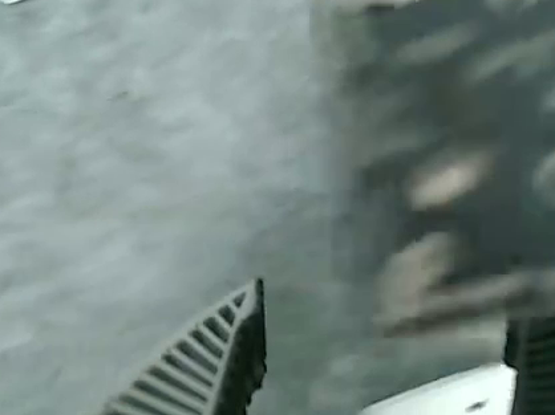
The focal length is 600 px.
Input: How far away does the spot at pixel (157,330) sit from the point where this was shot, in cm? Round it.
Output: About 19 cm.
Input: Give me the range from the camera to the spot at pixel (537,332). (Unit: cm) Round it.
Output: Maybe 10 cm.
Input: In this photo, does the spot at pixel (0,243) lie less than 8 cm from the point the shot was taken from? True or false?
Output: false
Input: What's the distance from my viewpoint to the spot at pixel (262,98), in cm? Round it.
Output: It's 22 cm away.
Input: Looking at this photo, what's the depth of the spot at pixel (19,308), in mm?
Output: About 191 mm from the camera.
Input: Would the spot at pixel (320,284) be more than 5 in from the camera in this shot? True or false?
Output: true
